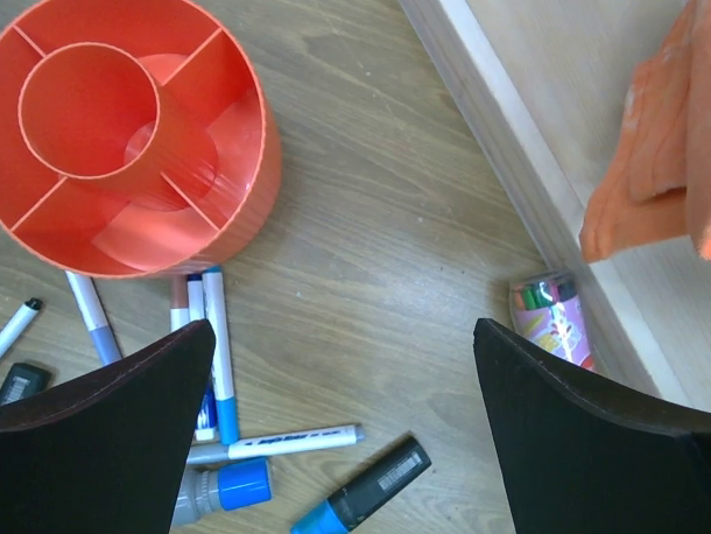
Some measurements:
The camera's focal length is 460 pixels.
**Question:** What's the depth of the spot at pixel column 114, row 229 in this frame?
**Answer:** roughly 291 mm

**Question:** What's the depth of the spot at pixel column 226, row 51 in this frame?
**Answer:** roughly 239 mm

**Question:** What's the depth of the spot at pixel column 262, row 391 in this frame?
**Answer:** roughly 320 mm

**Question:** What's the depth of the spot at pixel column 689, row 140 in this frame?
**Answer:** roughly 180 mm

**Question:** What's the depth of the spot at pixel column 430, row 302 in this frame?
**Answer:** roughly 333 mm

**Question:** What's the depth of the spot at pixel column 28, row 370 in this frame?
**Answer:** roughly 298 mm

**Question:** Work out how far the spot at pixel column 206, row 440 is from the camera's viewpoint.
**Answer:** roughly 314 mm

